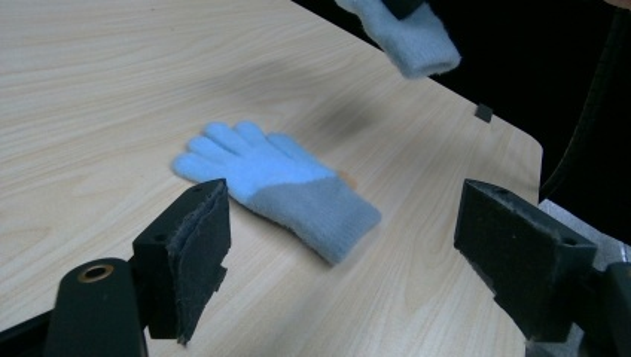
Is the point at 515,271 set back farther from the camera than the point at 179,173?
Nope.
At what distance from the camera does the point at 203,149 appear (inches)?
8.5 in.
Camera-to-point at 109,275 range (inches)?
2.4 in.
